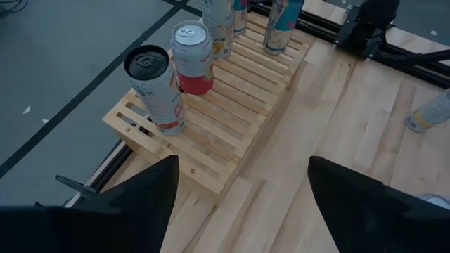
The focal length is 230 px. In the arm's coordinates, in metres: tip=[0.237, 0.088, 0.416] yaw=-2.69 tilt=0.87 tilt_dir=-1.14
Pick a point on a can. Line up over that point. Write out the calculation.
Can: pixel (148, 64)
Where the gripper would land: (226, 238)
Error right in the picture ~ -0.102 m
Error up in the picture ~ 0.165 m
Picture right, in the arm's axes = (cos(yaw), sin(yaw)) = (cos(-2.69), sin(-2.69)) = (-0.900, -0.436)
Picture up, in the arm's axes = (-sin(yaw), cos(yaw)) = (0.436, -0.900)
Move = error right * picture right + error up * picture up = -0.102 * (-0.900, -0.436) + 0.165 * (0.436, -0.900) = (0.164, -0.104) m
Goal = tip + move = (0.237, 0.088) + (0.164, -0.104) = (0.401, -0.016) m
Length of the move = sqrt(0.164**2 + (-0.104)**2) = 0.194 m
Lined up before the move (within 0.02 m)? 0.194 >= 0.02, so no
